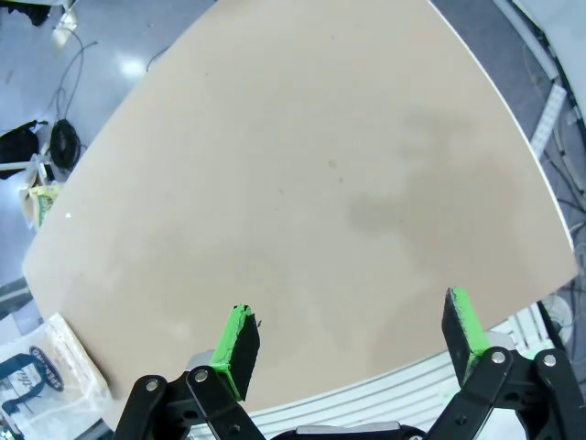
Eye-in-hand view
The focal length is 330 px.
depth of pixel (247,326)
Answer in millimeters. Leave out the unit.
124
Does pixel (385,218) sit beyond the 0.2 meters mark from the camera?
Yes
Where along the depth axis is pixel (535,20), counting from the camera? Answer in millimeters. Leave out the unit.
889
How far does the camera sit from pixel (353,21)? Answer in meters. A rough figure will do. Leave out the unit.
0.36
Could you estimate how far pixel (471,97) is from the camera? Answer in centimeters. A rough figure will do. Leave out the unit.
34
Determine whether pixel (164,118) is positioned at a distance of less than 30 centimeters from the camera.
No
